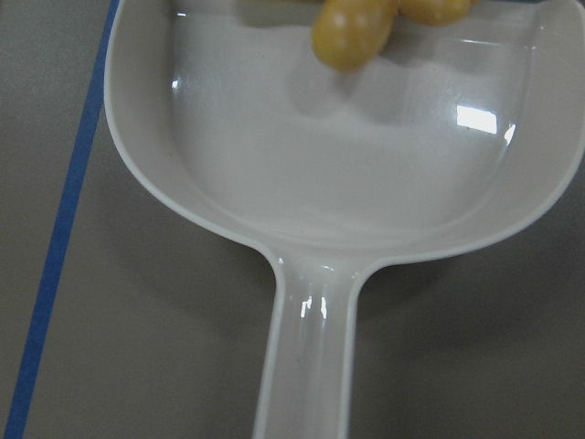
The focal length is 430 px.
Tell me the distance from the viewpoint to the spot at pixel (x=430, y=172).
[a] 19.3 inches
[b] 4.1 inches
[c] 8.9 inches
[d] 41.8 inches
[c]

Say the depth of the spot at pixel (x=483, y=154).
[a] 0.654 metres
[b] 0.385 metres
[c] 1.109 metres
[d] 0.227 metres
[d]

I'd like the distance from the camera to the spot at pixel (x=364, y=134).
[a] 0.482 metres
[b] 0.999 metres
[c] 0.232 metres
[c]

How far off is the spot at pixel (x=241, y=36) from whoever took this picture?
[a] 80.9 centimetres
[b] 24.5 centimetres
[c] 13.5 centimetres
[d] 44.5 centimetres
[b]

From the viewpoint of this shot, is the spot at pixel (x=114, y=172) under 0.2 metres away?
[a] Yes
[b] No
[b]

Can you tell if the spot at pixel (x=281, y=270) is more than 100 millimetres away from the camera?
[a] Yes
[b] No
[a]

